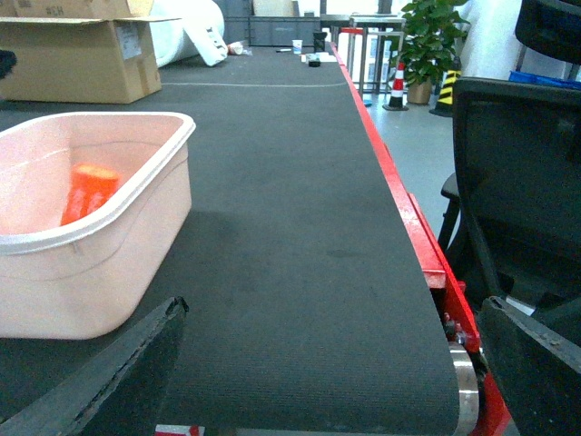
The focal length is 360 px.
How far is point (x=317, y=259) from where the picture was taken? [m]
Answer: 0.477 meters
Let me know the depth of point (x=206, y=306). [m]
Answer: 0.404 meters
How far is point (x=479, y=393) from where the picture was taken? [m]
Answer: 0.362 meters
What is the depth value of point (x=221, y=366)? [m]
Answer: 0.347 meters
Who is nearer to the camera, point (x=421, y=316) or point (x=66, y=180)?
Answer: Point (x=421, y=316)
the depth at point (x=260, y=250)? [m]
Answer: 0.495 meters
